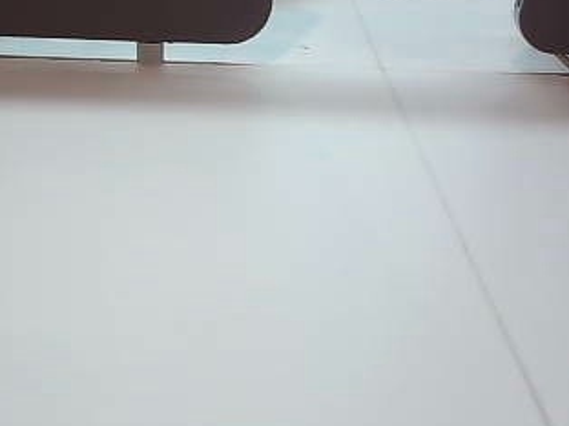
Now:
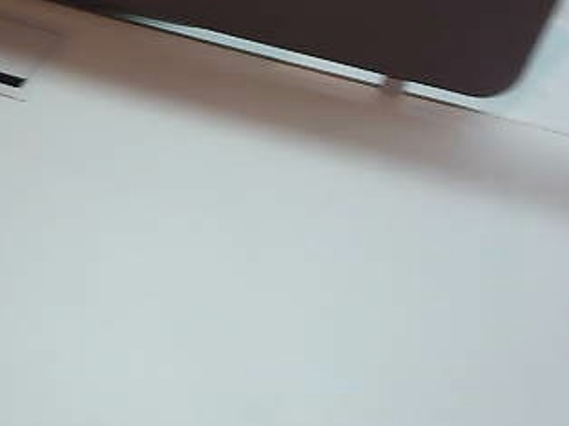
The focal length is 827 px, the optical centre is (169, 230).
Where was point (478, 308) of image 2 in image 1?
[281, 190]
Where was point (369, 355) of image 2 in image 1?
[162, 245]
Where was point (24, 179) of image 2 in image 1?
out of view
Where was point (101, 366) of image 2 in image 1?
out of view
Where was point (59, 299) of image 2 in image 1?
out of view
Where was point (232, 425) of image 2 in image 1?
out of view
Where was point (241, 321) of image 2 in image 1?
out of view
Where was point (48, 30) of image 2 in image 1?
out of view
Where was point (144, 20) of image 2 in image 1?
out of view
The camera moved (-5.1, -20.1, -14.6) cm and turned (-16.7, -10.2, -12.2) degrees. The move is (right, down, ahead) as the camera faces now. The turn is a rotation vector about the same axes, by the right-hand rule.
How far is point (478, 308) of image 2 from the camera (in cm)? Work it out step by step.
In image 1: (281, 190)
Lens distortion: small
Without the rotation = (281, 190) rotated by (16.7, 10.2, 12.2) degrees = (481, -24)
Parallax in y = -24 - 308 = -332 px
Pixels from centre = -24 - 230 = -254 px
Depth = (focal length * move down - pixels from centre * move ahead) / parallax = (827 * (-20.1) - (-254) * (-14.6)) / (-332) = (-16622.7 - 3708.4) / (-332) = -20331.1 / (-332) = 61.2 cm
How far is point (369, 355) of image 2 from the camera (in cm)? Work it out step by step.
In image 1: (162, 245)
Lens distortion: small
Without the rotation = (162, 245) rotated by (16.7, 10.2, 12.2) degrees = (337, 12)
Parallax in y = 12 - 355 = -343 px
Pixels from centre = 12 - 230 = -218 px
Depth = (focal length * move down - pixels from centre * move ahead) / parallax = (827 * (-20.1) - (-218) * (-14.6)) / (-343) = (-16622.7 - 3182.8) / (-343) = -19805.5 / (-343) = 57.7 cm
